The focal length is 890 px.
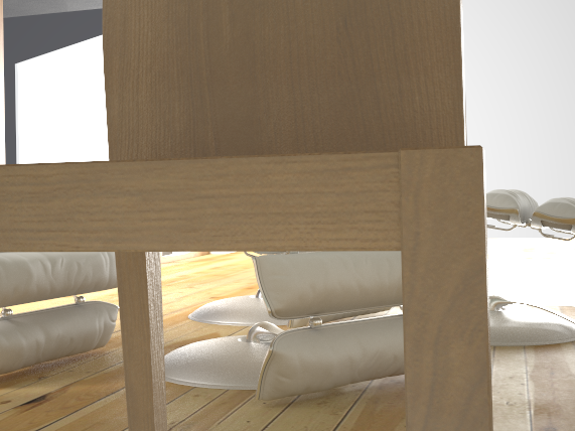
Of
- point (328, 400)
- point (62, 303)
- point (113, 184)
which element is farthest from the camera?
point (62, 303)

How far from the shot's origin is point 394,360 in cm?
195

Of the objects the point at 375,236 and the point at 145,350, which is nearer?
the point at 375,236

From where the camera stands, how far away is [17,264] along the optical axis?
6.66 feet

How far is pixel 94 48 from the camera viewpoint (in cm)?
495

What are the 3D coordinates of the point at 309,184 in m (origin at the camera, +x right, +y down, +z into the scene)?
(0.01, -0.02, 0.46)

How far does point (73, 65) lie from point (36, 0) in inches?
18.3

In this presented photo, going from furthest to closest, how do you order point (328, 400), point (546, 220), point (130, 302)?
point (546, 220) > point (328, 400) > point (130, 302)

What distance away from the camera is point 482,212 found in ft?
1.42

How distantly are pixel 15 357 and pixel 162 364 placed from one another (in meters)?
1.22

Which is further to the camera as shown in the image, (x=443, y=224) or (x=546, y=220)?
(x=546, y=220)

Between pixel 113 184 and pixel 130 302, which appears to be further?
pixel 130 302

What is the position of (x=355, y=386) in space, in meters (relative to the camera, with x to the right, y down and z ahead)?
(0.15, 0.37, 1.99)

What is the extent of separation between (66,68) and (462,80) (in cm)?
409

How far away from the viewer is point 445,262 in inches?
17.3

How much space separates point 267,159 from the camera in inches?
18.1

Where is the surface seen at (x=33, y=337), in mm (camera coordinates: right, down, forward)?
(-605, 292, 2106)

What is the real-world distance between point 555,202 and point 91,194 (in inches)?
84.0

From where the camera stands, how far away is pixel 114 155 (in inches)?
35.5

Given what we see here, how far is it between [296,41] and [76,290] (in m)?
1.54

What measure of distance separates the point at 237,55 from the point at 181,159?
0.41 metres

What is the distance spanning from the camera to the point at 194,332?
2787 mm

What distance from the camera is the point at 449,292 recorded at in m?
0.44
